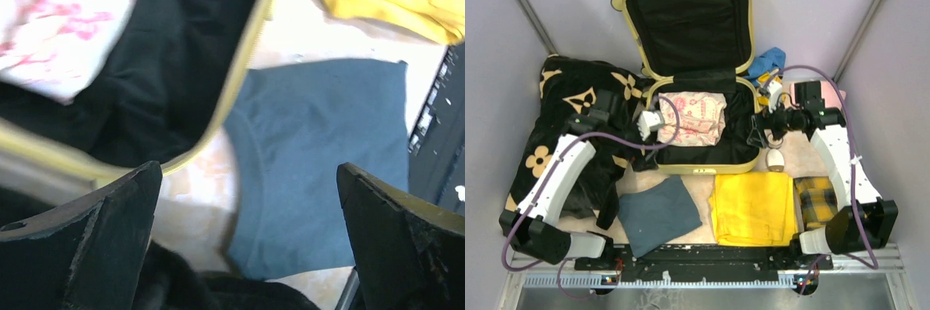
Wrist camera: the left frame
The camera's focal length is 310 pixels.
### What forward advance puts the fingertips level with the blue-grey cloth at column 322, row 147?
12cm

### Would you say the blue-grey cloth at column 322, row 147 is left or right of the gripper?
Right

